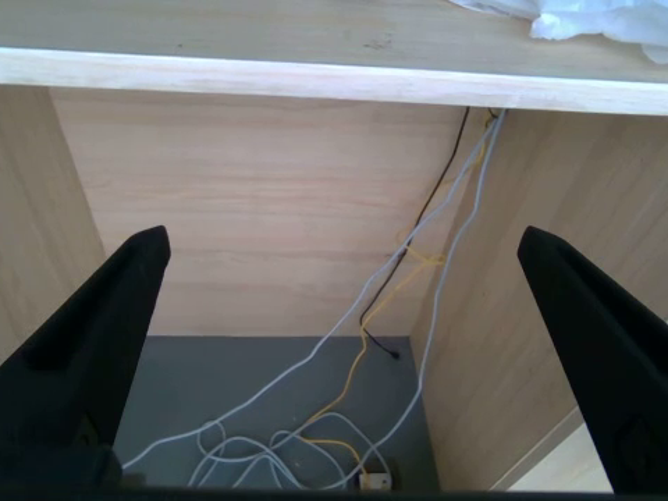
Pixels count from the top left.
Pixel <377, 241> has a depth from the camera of 0.943m.
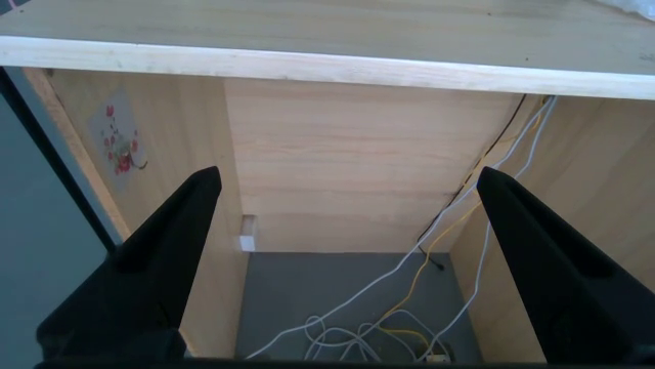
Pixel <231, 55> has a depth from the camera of 0.216m.
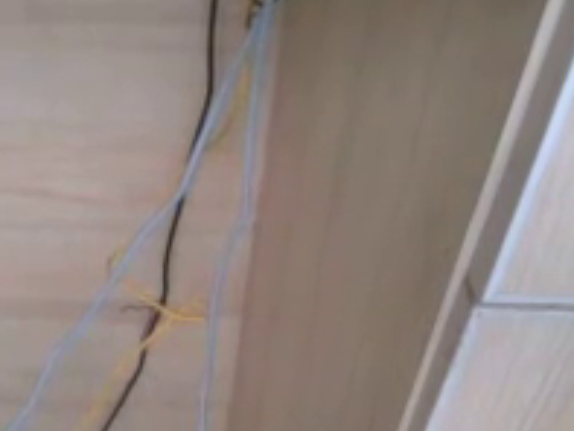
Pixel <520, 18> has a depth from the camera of 0.334m.
